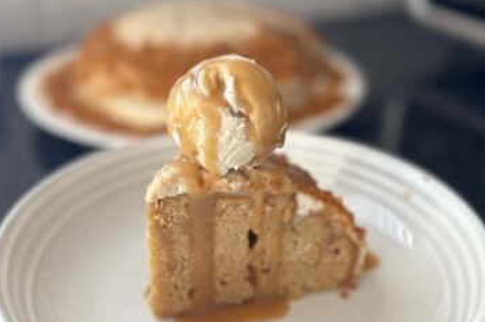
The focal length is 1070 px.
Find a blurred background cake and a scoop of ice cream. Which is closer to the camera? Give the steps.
Blurred background cake: at (181, 43), depth ≈ 77.4 cm
Scoop of ice cream: at (226, 114), depth ≈ 56.6 cm
Depths: 56.6 < 77.4
Closer: scoop of ice cream
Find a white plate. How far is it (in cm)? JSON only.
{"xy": [120, 139], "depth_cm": 73.8}
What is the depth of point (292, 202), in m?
0.602
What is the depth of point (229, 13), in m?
0.816
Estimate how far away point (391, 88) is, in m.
0.859
